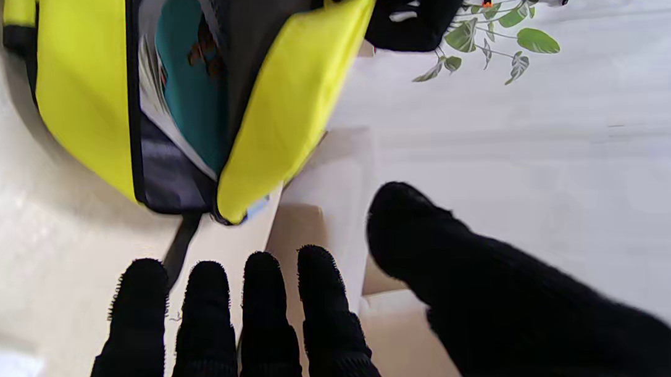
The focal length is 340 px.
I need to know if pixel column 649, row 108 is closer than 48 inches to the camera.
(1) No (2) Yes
2
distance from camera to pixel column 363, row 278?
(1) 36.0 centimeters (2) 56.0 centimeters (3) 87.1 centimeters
2
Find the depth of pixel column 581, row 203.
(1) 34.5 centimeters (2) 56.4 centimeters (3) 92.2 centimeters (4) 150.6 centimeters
2
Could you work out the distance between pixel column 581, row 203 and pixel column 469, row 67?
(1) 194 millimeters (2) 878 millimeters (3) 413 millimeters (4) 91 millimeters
3
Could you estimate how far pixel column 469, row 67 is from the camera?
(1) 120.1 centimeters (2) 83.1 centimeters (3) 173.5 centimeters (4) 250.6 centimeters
2
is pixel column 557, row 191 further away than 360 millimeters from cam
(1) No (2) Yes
2
